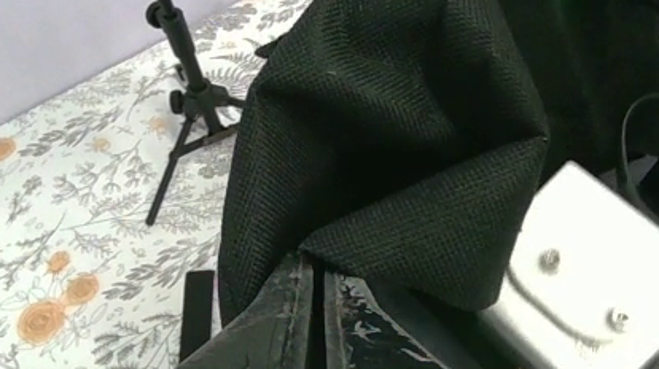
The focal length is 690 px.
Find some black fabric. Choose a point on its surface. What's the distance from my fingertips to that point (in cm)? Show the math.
Where the fingertips would meet: at (321, 267), depth ≈ 14.9 cm
Black fabric: at (456, 73), depth ≈ 14.1 cm
Ahead = object depth − fingertip depth = 14.1 − 14.9 = -0.8 cm
Right of the fingertips ≈ 2.8 cm
Down from the fingertips ≈ -4.1 cm
Distance = √(ahead² + right² + down²) = √((-0.8)² + 2.8² + (-4.1)²) = 5.0 cm
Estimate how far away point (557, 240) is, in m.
0.162
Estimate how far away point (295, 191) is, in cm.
14.4
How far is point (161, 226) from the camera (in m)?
0.608
